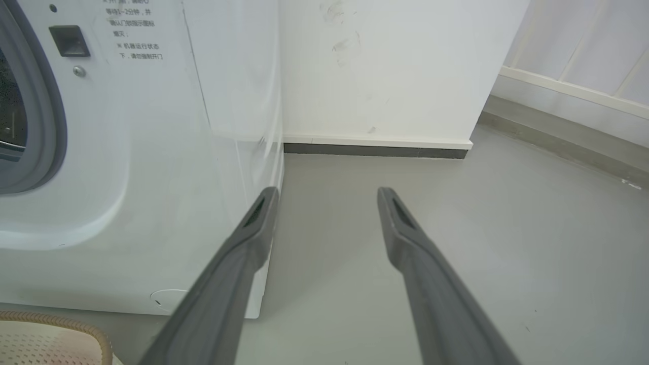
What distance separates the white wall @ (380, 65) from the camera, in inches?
29.2in.

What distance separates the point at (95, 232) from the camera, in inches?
11.5in.

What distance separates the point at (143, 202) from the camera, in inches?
10.2in.

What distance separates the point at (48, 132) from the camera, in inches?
8.8in.

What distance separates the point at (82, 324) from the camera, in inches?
12.6in.

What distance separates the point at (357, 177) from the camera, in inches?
33.3in.

